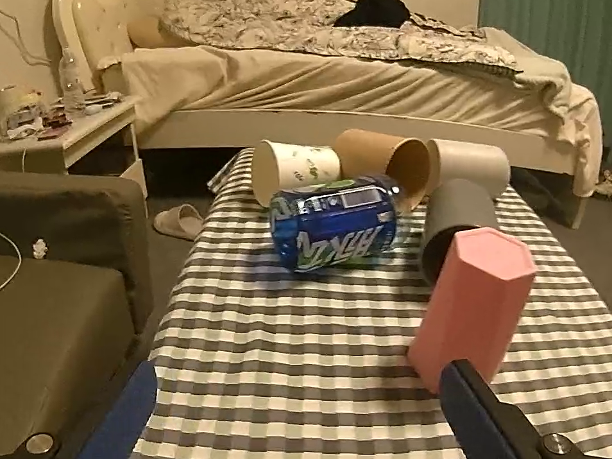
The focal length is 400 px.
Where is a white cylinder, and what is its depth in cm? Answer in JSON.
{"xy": [278, 164], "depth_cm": 38.0}
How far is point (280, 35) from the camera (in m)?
1.299
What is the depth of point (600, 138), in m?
1.198
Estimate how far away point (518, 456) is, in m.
0.064
